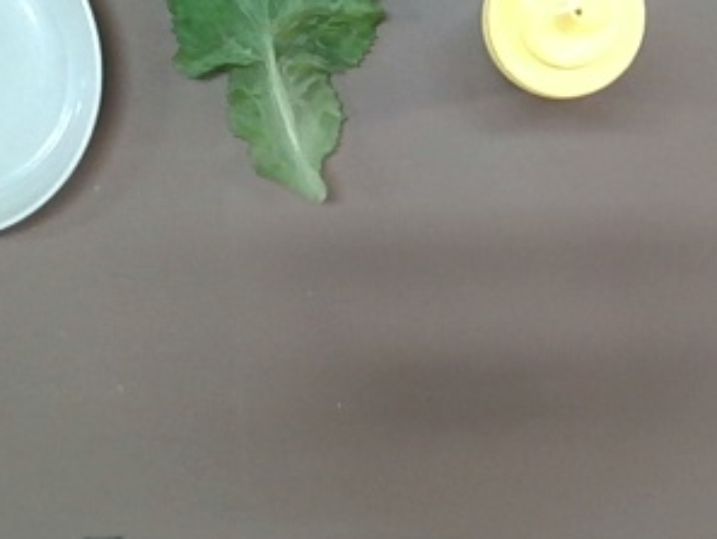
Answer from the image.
How far back from the lens is the spot at (x=703, y=532) in inches? Just the number.
=> 22.1
Find the depth of the spot at (x=228, y=44). (in inches) Just the number.
=> 20.4
What is the true 3D distance from the spot at (x=691, y=443) to the spot at (x=179, y=228) in inches? Just the number.
=> 13.0
Tell me how far into the scene the spot at (x=583, y=313) sits, measured from the camera. (in inches) Just the number.
=> 21.2
What depth does the camera see the spot at (x=380, y=414) at in inches? Just the number.
=> 22.4
